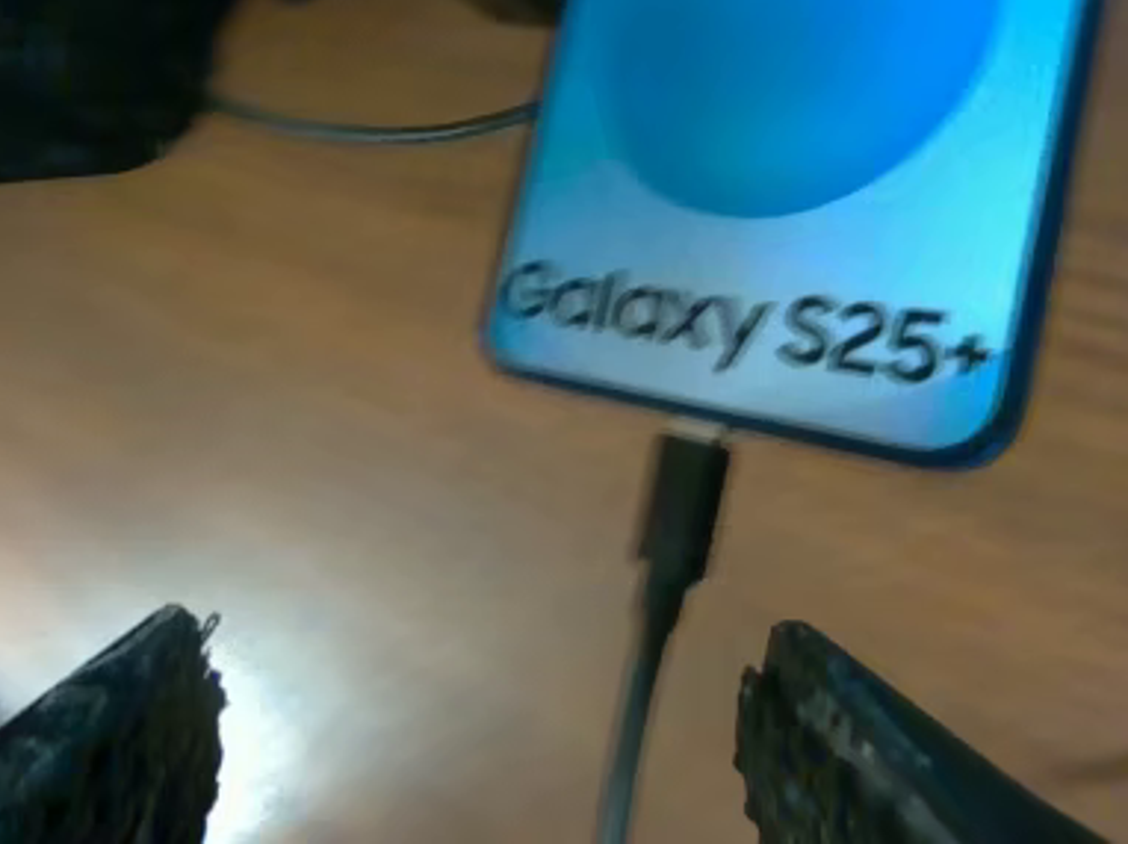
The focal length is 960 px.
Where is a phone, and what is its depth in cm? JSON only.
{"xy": [775, 270], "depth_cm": 12.3}
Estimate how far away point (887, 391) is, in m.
0.112
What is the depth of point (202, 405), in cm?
48.8
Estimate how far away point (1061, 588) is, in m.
0.270
